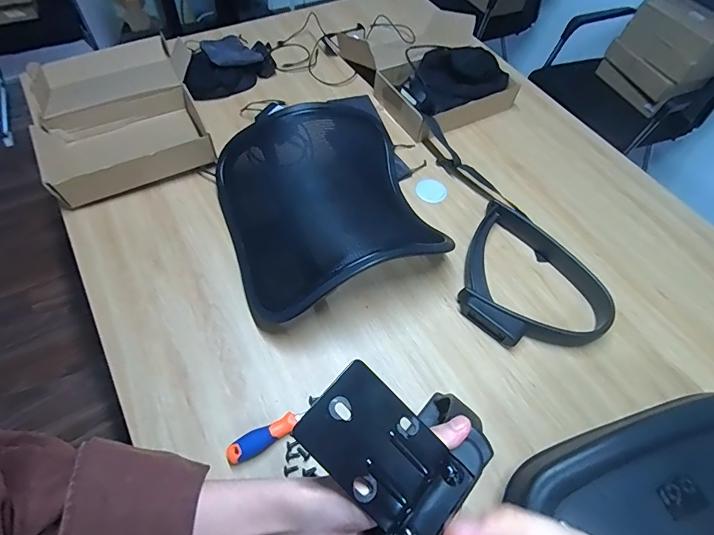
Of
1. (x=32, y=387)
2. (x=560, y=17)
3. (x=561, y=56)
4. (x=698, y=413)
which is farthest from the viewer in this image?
(x=560, y=17)

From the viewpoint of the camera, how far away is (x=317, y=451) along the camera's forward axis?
11.02 inches

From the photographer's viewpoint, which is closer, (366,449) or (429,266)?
(366,449)

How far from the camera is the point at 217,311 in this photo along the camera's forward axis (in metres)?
0.736

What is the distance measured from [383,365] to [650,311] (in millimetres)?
548

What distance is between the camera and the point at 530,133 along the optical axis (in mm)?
1060

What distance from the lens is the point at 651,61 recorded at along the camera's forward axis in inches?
62.50

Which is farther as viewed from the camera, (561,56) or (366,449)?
(561,56)

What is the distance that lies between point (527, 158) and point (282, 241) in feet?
2.136

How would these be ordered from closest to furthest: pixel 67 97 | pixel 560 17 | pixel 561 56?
pixel 67 97 → pixel 561 56 → pixel 560 17

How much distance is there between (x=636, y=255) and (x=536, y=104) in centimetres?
47.0

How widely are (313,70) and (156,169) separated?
1.789 ft

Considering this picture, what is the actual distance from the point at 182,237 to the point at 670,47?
1.819m

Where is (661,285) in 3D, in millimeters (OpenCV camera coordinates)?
(613, 36, 847)

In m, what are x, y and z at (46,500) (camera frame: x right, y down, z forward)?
(-0.214, 0.160, 0.279)

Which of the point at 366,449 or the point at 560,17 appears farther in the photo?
the point at 560,17

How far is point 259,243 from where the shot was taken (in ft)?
2.601

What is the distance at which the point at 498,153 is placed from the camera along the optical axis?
3.396 ft

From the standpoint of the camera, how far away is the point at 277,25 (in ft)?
3.975

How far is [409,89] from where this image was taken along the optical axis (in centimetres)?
107.3

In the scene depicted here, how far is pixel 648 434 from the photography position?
572mm

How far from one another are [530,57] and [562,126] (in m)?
1.488

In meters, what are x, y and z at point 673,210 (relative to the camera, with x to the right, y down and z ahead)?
(0.705, -0.127, 0.937)
